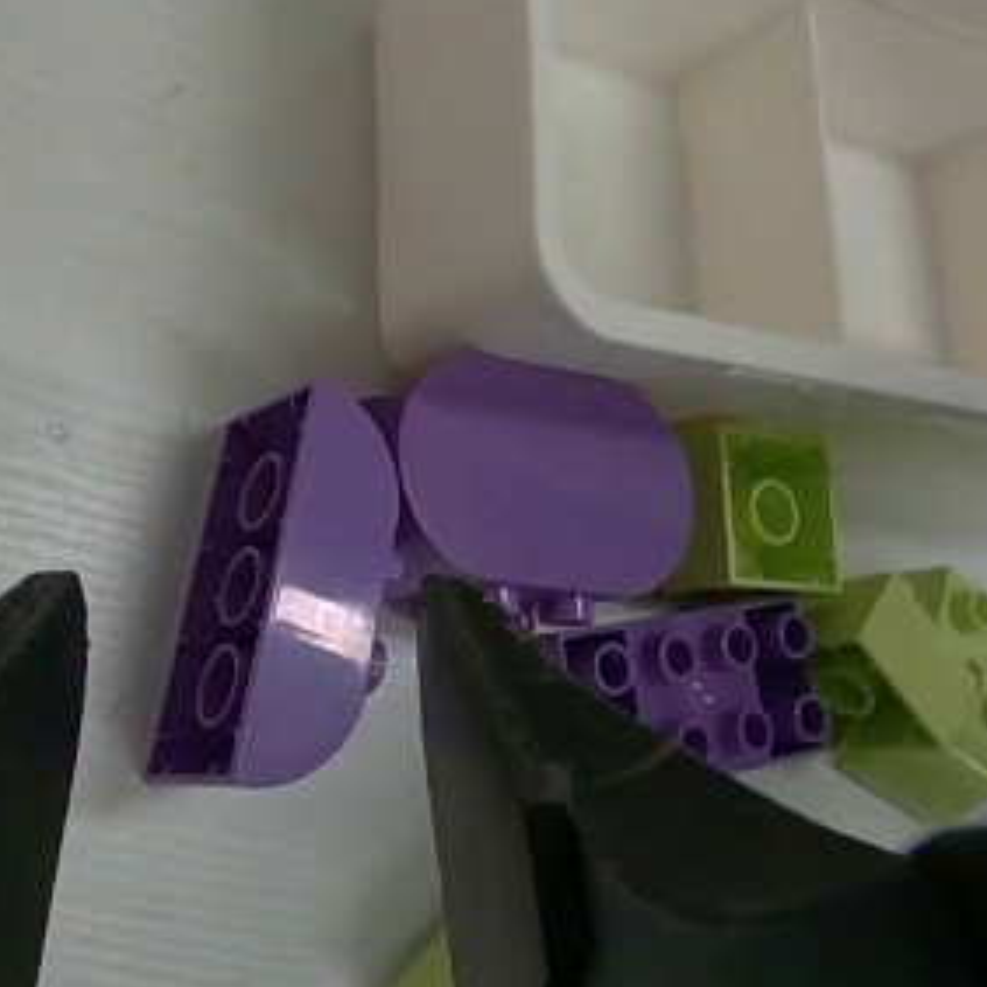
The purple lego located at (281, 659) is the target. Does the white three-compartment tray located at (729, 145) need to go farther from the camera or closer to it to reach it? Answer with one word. closer
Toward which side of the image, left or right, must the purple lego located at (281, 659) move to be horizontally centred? right
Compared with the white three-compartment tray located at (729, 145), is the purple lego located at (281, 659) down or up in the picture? down
